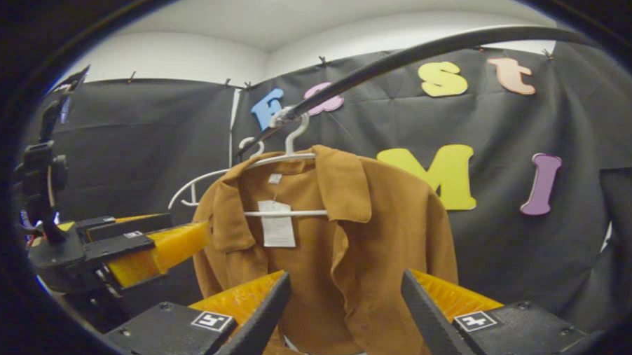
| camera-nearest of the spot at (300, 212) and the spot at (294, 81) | the spot at (300, 212) |
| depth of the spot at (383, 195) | 26.1cm |
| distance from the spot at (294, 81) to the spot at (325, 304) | 107.4cm |
